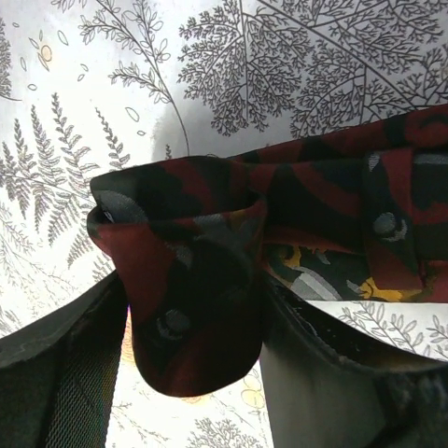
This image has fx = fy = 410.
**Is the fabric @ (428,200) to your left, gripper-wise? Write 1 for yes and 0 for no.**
0

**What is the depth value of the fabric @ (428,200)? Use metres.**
0.114

